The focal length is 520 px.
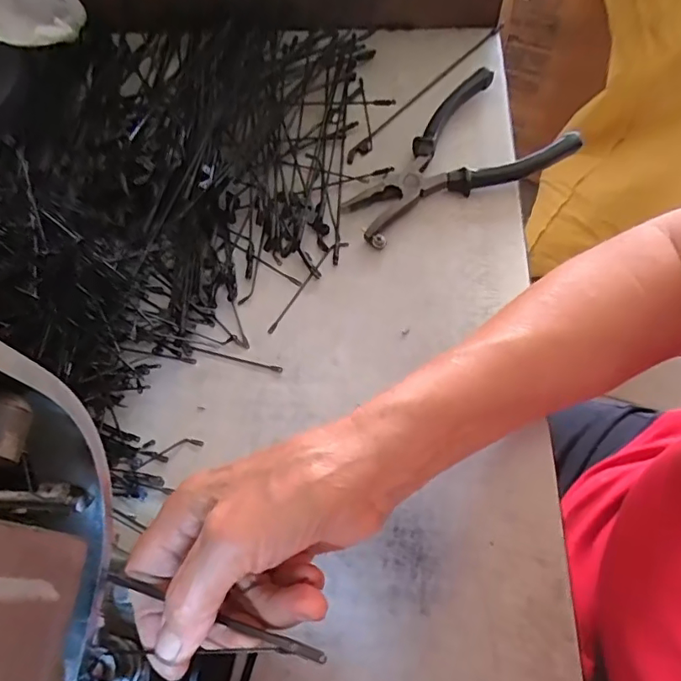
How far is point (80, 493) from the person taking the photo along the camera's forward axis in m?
0.194

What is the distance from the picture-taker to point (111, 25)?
469 millimetres

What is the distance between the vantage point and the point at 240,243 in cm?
38.1

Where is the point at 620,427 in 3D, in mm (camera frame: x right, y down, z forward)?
(246, 76, 460)

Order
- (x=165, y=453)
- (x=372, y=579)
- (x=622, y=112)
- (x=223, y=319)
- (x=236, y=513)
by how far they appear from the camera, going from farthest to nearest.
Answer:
(x=622, y=112), (x=223, y=319), (x=165, y=453), (x=372, y=579), (x=236, y=513)

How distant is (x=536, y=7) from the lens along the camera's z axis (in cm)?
91.6

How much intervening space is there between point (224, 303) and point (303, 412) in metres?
0.096

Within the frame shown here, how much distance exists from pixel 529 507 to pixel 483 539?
0.106ft

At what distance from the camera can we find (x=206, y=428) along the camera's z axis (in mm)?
319

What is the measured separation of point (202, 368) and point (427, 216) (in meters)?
0.191

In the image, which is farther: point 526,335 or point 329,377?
point 329,377

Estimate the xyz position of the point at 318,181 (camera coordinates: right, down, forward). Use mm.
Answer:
(-17, -120, 395)

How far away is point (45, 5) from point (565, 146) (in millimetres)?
446

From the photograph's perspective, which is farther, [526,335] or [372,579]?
[372,579]

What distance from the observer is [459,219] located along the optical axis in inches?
14.99

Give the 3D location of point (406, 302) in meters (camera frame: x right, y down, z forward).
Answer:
(0.044, -0.026, 0.351)

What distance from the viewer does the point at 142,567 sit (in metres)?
0.224

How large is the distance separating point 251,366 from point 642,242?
0.233 meters

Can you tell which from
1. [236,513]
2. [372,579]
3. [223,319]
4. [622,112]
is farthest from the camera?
[622,112]

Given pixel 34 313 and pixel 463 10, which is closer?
pixel 34 313

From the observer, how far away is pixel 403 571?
0.279 m

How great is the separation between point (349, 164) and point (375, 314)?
13.5 centimetres

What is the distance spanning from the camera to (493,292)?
354mm
